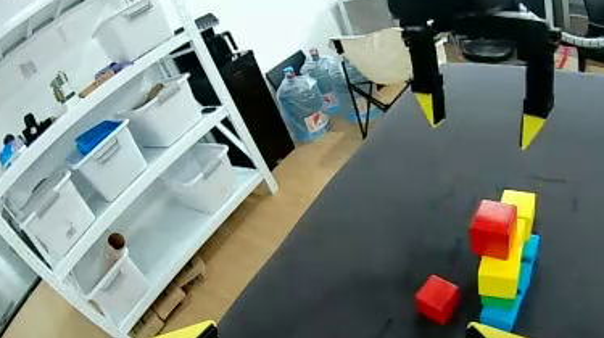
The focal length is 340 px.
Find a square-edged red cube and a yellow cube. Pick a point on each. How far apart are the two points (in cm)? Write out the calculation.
Square-edged red cube: pixel (440, 296), depth ≈ 28.9 cm
Yellow cube: pixel (525, 197), depth ≈ 26.4 cm
Difference across the image ≈ 11.5 cm
Depth difference = 28.9 - 26.4 = 2.5 cm
Total distance = sqrt(difference across the image^2 + depth difference^2) = sqrt(11.5^2 + 2.5^2) = 11.8 cm
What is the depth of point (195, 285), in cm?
146.2
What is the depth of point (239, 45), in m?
1.962
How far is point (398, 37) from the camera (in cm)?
137.8
